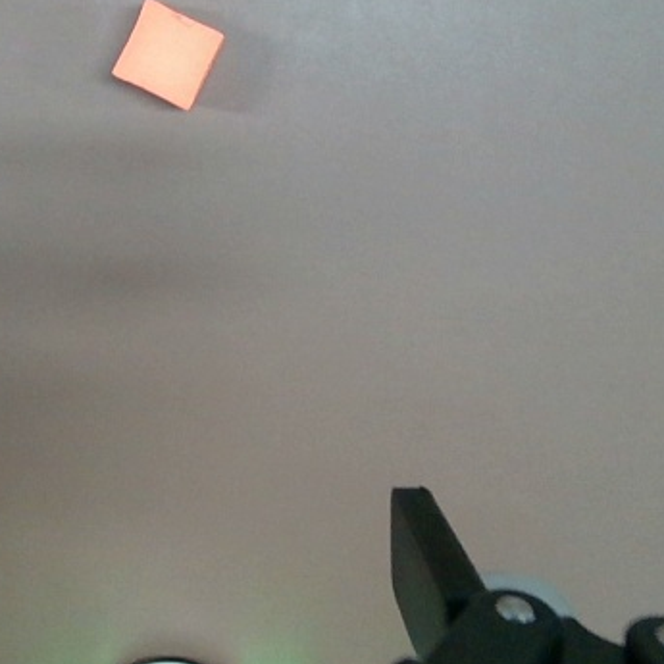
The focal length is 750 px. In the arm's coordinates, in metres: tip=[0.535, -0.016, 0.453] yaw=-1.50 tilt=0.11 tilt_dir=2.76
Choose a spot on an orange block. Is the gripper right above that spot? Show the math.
Orange block: pixel (168, 54)
Where the gripper would land: (231, 181)
Gap right in the picture: about -0.043 m
Gap up in the picture: about 0.101 m
Picture right, in the arm's axes = (cos(yaw), sin(yaw)) = (cos(-1.50), sin(-1.50)) = (0.071, -0.997)
Picture up, in the arm's axes = (-sin(yaw), cos(yaw)) = (0.997, 0.071)
Move = gap right * picture right + gap up * picture up = -0.043 * (0.071, -0.997) + 0.101 * (0.997, 0.071) = (0.098, 0.050) m
Goal = tip + move = (0.535, -0.016) + (0.098, 0.050) = (0.633, 0.034) m
Length of the move = sqrt(0.098^2 + 0.050^2) = 0.110 m
Lined up (within 0.02 m)? 0.110 >= 0.02, so no
